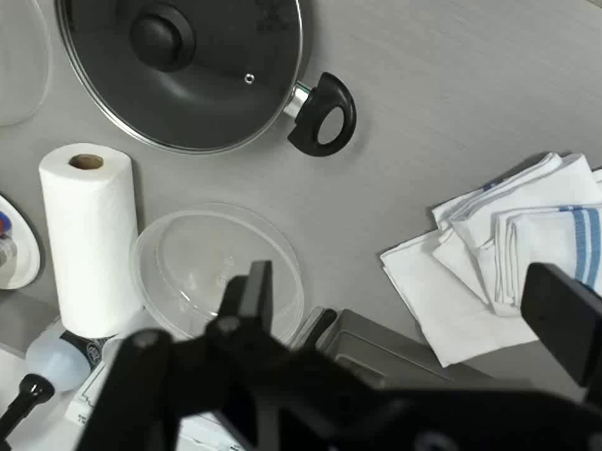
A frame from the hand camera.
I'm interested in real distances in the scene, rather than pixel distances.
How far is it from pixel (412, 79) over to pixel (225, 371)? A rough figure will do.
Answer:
About 468 mm
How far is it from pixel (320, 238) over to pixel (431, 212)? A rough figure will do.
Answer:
About 157 mm
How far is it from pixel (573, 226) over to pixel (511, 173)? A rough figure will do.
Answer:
About 93 mm
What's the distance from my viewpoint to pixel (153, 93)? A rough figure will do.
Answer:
About 523 mm
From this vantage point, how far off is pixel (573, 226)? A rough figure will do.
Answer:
About 528 mm
